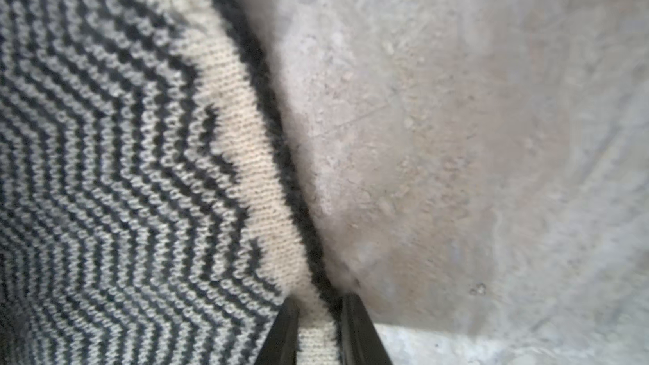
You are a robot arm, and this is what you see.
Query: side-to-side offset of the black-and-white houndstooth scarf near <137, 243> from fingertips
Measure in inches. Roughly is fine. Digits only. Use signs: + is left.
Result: +3
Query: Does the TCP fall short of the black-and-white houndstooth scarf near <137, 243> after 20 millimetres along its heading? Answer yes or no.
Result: no
